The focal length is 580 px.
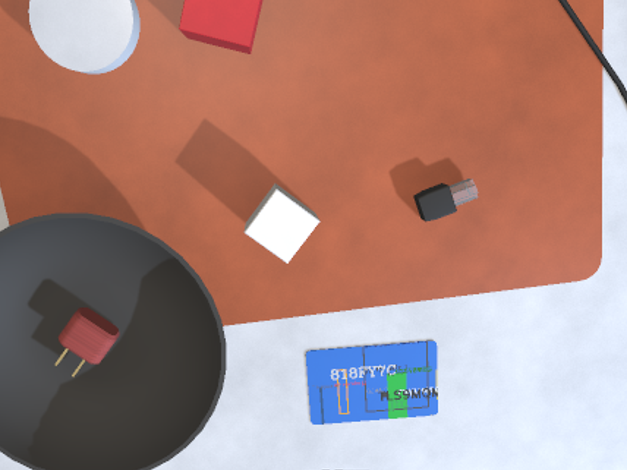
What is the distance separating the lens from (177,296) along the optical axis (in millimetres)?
355

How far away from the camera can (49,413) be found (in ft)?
1.18

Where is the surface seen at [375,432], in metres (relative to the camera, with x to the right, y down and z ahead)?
(0.042, 0.135, 0.397)

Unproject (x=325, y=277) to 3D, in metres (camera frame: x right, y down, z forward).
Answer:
(0.007, 0.027, 0.373)

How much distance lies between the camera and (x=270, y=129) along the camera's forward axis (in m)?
0.35

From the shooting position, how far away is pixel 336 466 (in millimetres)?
400

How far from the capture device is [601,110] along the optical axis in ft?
1.21

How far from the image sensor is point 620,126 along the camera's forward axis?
370mm

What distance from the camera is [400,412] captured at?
0.40 meters

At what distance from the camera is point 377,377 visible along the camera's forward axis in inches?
15.29

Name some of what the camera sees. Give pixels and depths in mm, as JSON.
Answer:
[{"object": "bowl", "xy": [107, 398], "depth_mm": 371}, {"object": "block", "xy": [223, 3], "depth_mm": 301}, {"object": "cap", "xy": [84, 18], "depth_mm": 313}, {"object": "cube", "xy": [282, 223], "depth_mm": 332}, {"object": "plug", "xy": [444, 199], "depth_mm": 356}, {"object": "card", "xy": [372, 382], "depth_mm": 389}]
